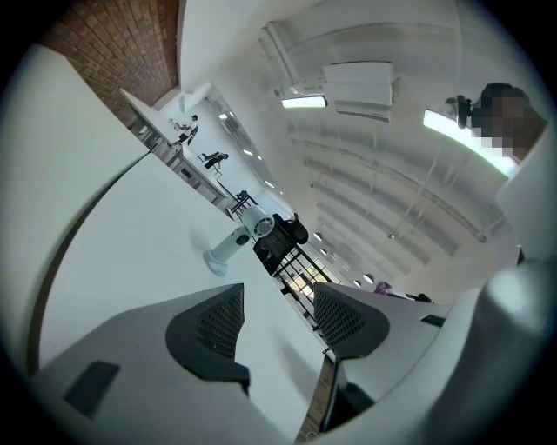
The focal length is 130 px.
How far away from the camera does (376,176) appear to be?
2.68m

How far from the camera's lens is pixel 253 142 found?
3442mm

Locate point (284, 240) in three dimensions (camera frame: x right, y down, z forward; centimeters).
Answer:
(6.3, 17.3, 116.7)

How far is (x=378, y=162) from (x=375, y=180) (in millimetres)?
638

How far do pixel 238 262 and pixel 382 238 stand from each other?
5001 millimetres

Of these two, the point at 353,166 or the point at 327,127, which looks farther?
the point at 353,166

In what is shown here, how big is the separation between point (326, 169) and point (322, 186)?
3.012 feet

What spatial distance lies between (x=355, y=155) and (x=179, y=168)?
11.152 feet

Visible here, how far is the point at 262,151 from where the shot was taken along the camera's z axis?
3757 millimetres

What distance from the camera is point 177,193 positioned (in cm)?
37.4

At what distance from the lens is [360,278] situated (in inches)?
200.61

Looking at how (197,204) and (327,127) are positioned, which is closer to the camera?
(197,204)

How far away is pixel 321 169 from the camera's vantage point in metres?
4.12

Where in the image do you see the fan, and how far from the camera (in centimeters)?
(237, 239), 28.8 centimeters

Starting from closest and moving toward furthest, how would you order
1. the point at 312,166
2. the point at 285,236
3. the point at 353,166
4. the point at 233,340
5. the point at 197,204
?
1. the point at 233,340
2. the point at 197,204
3. the point at 285,236
4. the point at 353,166
5. the point at 312,166

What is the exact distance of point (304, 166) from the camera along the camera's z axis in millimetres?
4846

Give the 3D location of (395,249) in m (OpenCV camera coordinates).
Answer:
(3.950, 0.935, 3.467)

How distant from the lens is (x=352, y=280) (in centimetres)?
522.9
